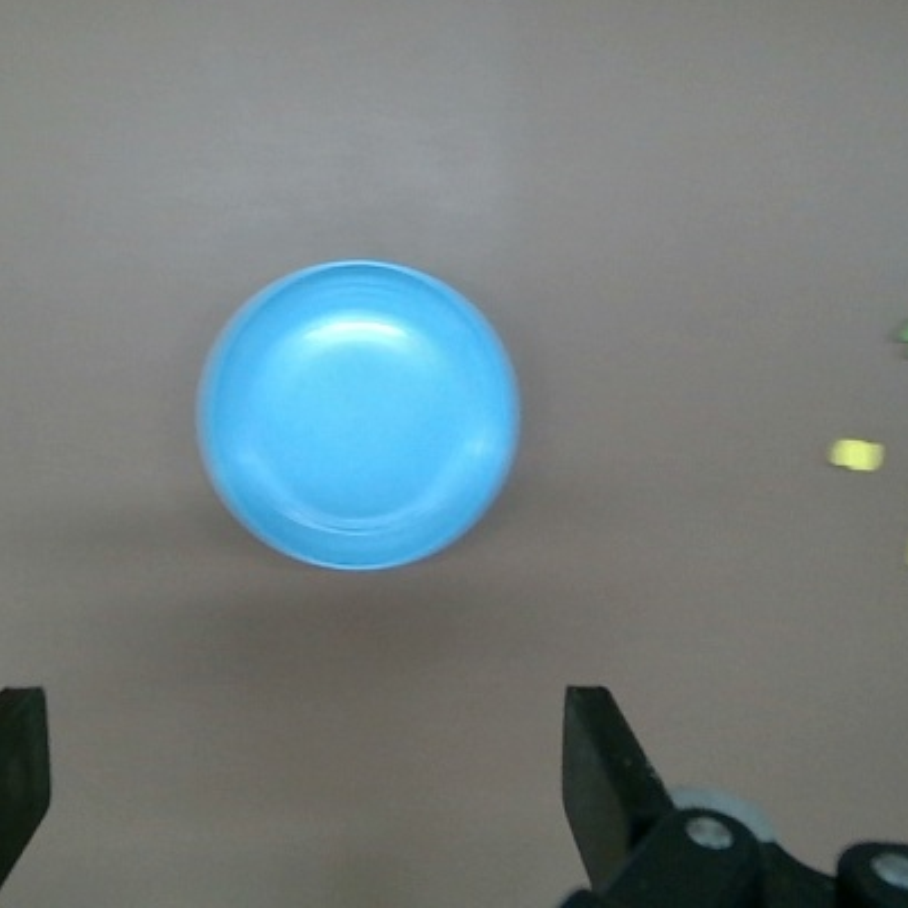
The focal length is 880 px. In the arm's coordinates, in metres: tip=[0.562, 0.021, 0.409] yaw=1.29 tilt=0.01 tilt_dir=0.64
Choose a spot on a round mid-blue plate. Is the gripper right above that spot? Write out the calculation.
Round mid-blue plate: at (360, 389)
Going straight down, the gripper lands at: (342, 411)
Offset right in the picture ≈ 0.012 m
Offset up in the picture ≈ 0.014 m
Picture right, in the arm's axes = (cos(yaw), sin(yaw)) = (cos(1.29), sin(1.29)) = (0.277, 0.961)
Picture up, in the arm's axes = (-sin(yaw), cos(yaw)) = (-0.961, 0.277)
Move = offset right · picture right + offset up · picture up = 0.012 · (0.277, 0.961) + 0.014 · (-0.961, 0.277) = (-0.010, 0.015) m
Goal = tip + move = (0.562, 0.021) + (-0.010, 0.015) = (0.552, 0.036) m
Length of the move = √((-0.010)² + 0.015²) = 0.018 m
Lined up (within 0.02 m)? 0.018 < 0.02, so yes
